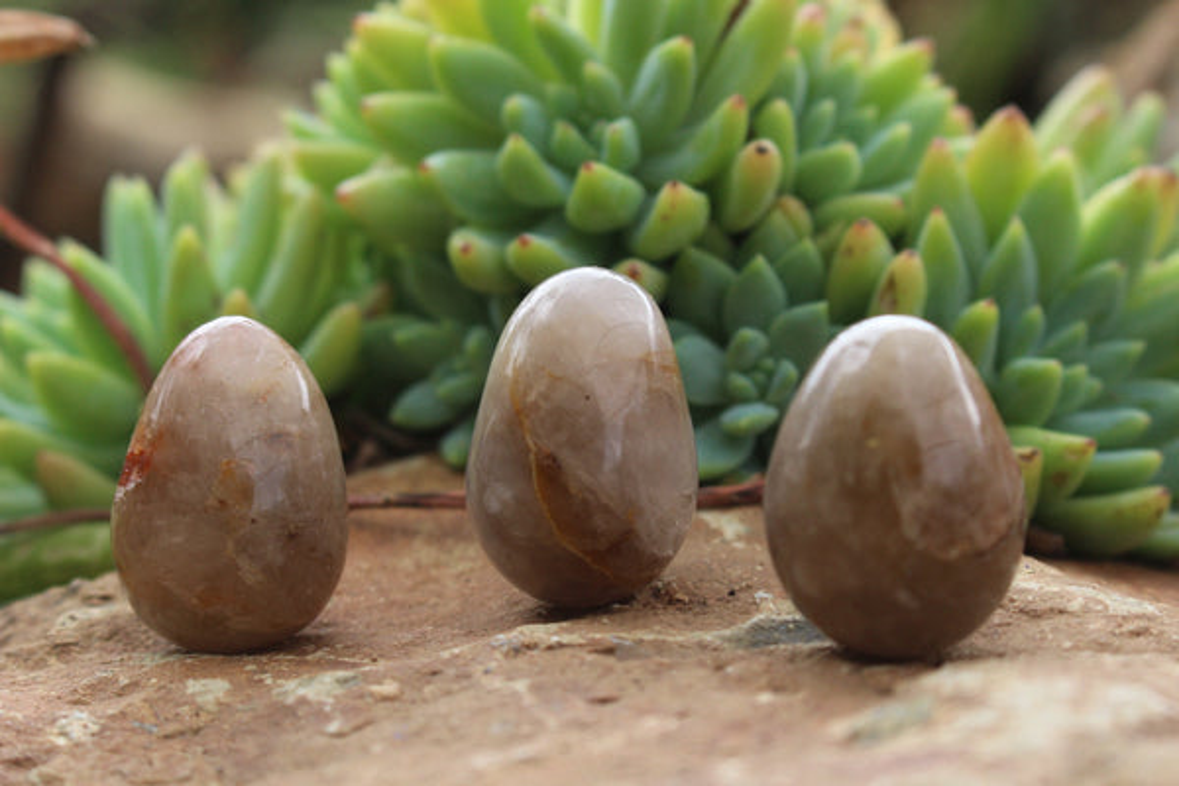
At what distance from the camera does the pointed succulent leaf at 1001,168 appear? -> roughly 0.356 metres
Let me know whether the egg-shaped stone at 895,494 is farther from the camera than 0.1 metres. Reply YES or NO. -> YES
How far is point 1166,191 from the egg-shaped stone at 895,494? -> roughly 0.141 metres
